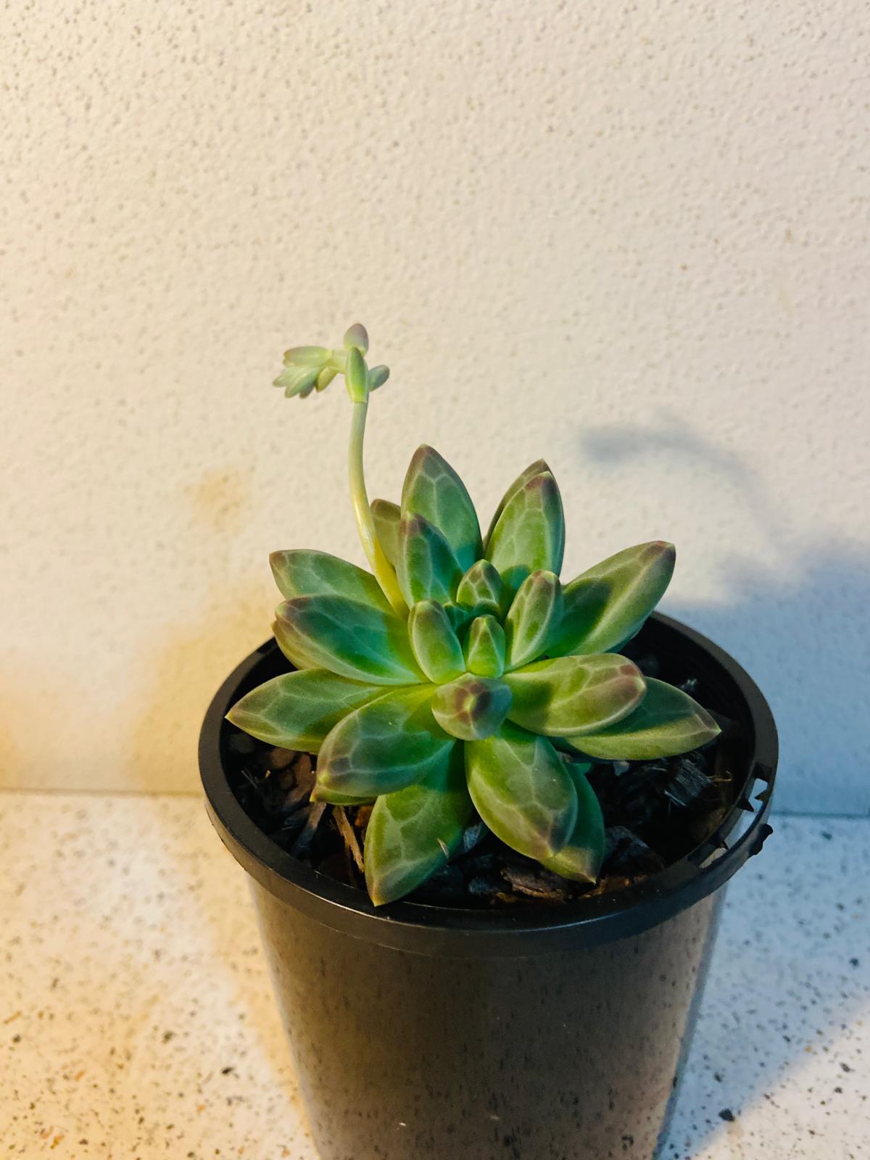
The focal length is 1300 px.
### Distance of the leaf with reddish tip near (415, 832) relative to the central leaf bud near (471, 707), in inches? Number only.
1.4

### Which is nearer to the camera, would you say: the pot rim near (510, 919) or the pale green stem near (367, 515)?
pot rim

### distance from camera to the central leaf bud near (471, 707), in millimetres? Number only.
271

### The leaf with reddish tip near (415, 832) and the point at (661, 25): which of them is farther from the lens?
point at (661, 25)

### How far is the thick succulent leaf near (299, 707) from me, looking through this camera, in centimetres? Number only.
30.3

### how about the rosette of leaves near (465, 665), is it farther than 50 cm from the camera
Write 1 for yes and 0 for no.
0

